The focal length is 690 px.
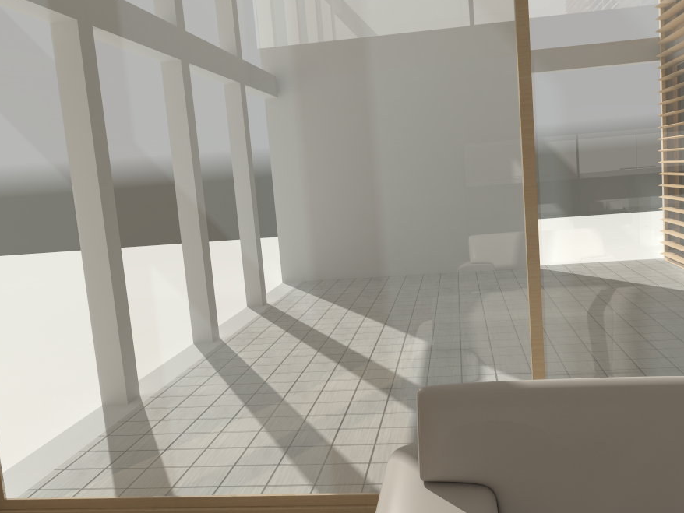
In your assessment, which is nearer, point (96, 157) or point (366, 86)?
point (366, 86)

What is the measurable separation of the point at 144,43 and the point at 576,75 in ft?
5.86

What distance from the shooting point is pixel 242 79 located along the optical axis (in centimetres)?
293

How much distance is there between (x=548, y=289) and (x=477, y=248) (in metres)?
0.34

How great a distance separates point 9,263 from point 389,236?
175 cm

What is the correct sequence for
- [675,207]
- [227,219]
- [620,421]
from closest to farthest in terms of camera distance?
[620,421] → [675,207] → [227,219]

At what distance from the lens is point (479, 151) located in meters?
2.81

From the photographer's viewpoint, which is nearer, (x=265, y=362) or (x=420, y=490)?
(x=420, y=490)

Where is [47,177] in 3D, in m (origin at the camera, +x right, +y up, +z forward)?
(-1.31, 0.35, 3.12)

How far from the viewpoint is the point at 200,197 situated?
302 cm

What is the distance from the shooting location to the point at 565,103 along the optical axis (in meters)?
2.71

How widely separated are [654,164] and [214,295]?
1.91m

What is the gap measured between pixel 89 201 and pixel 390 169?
135 centimetres

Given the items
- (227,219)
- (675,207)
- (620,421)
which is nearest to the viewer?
(620,421)

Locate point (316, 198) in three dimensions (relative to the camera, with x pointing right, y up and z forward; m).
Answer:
(-0.11, 0.25, 2.94)

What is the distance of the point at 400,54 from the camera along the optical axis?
2811 millimetres

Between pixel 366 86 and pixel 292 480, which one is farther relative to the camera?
pixel 292 480

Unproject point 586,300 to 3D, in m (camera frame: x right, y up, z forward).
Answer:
(1.00, -0.18, 2.79)

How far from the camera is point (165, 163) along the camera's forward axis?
9.94 ft

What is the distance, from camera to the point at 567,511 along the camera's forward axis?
196 cm

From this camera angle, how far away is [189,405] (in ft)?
10.4

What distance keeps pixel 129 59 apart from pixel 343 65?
0.93 meters

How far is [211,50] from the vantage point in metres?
2.93
